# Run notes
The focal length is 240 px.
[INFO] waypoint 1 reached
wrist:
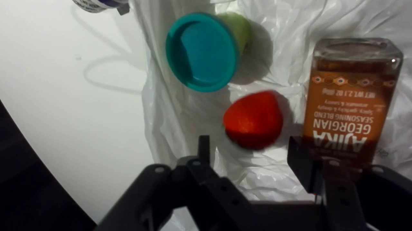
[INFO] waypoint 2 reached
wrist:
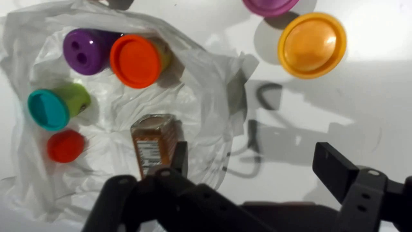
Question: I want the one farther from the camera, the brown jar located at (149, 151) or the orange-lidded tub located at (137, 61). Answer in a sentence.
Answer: It would be the brown jar.

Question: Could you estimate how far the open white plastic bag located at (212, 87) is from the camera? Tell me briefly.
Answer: Depth: 22.5 centimetres.

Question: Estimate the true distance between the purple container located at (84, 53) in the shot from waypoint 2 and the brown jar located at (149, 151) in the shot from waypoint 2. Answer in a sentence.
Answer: I'd say 12.5 centimetres.

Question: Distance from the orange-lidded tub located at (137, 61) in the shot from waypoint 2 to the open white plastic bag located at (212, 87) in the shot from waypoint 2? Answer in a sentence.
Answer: They're about 7.8 centimetres apart.

